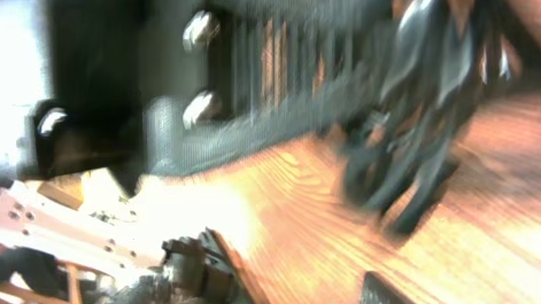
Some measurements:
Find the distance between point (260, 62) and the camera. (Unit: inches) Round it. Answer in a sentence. Point (260, 62) has a depth from the camera of 4 in.
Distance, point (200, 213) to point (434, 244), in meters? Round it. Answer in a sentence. From point (200, 213) to point (434, 244) it is 0.47 m.
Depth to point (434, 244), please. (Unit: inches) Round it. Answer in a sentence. In this image, the depth of point (434, 244) is roughly 18 in.
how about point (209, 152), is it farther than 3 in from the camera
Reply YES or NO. YES.
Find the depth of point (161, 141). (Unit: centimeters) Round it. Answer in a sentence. In this image, the depth of point (161, 141) is roughly 10 cm.
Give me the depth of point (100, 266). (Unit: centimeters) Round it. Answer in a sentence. Measured from the camera, point (100, 266) is 45 cm away.
